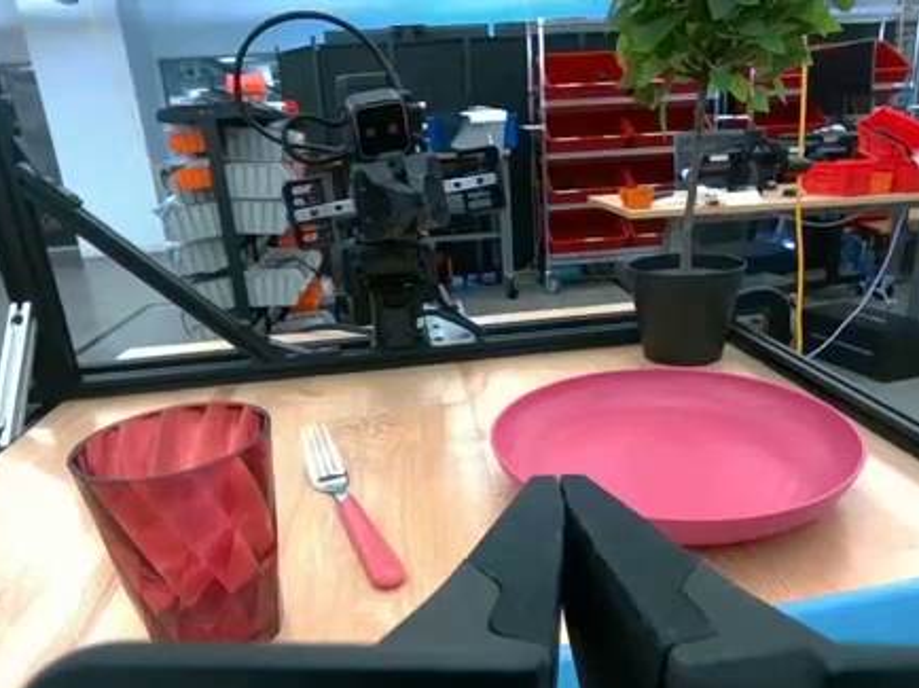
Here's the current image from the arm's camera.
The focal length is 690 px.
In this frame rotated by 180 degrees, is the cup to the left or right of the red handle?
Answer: right
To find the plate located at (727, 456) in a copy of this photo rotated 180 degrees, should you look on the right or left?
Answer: left
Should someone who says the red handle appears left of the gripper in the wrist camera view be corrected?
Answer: no
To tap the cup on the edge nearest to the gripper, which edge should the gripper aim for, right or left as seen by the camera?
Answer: right
